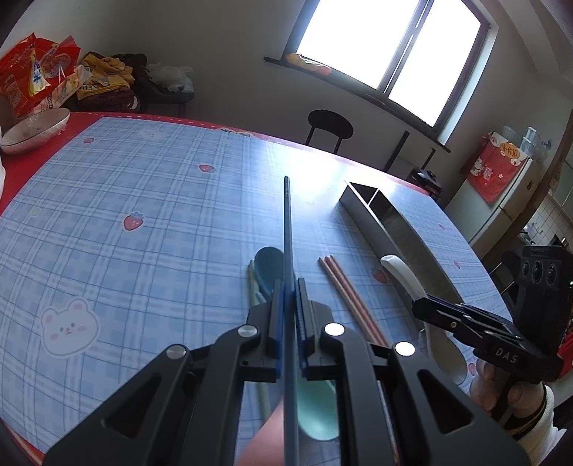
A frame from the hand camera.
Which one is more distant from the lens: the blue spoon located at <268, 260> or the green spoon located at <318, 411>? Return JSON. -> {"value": "blue spoon"}
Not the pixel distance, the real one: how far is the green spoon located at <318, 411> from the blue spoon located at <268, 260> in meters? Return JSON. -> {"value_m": 0.150}
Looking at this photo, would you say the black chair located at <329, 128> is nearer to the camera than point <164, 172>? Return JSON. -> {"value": false}
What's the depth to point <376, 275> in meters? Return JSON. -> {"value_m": 0.297}
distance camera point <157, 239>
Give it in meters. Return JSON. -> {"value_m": 0.216}
